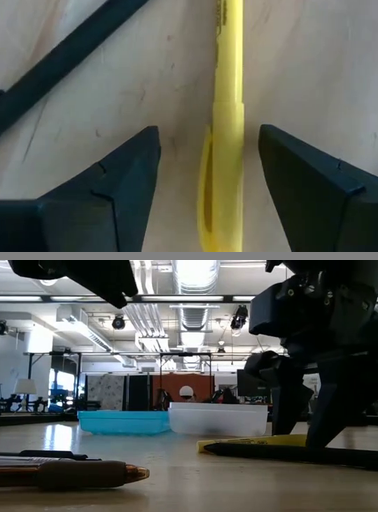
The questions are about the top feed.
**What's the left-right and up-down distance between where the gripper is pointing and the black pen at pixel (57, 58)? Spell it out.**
Five centimetres left, three centimetres up.

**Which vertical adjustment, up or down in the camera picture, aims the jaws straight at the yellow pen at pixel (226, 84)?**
Up.

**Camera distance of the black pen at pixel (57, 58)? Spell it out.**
Nine centimetres.

